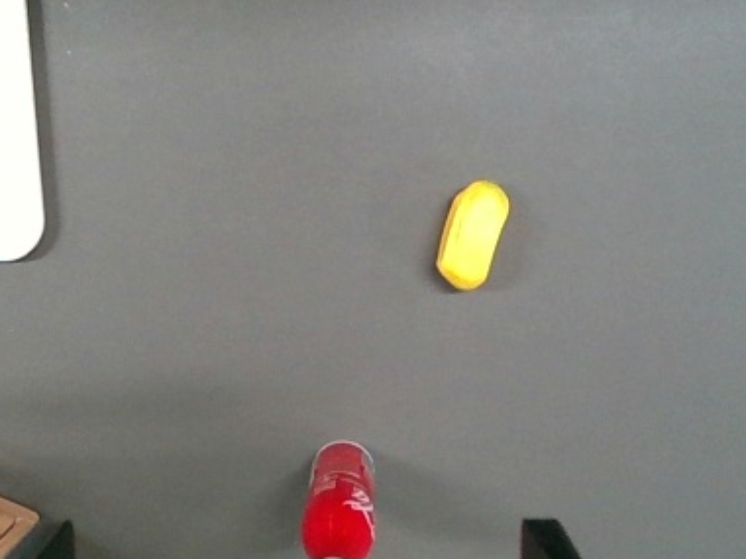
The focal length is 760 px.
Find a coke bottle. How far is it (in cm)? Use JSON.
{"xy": [338, 520], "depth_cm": 52.2}
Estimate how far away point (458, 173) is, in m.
0.605
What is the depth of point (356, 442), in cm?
64.2
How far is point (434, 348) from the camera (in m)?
0.628
